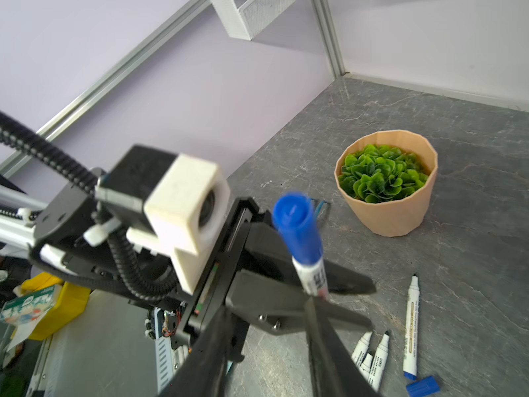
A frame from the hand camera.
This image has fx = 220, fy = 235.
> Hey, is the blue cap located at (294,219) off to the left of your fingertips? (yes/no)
no
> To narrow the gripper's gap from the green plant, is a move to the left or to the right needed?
right
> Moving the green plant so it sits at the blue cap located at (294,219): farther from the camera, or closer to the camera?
closer
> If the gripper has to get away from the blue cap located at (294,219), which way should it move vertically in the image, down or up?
down
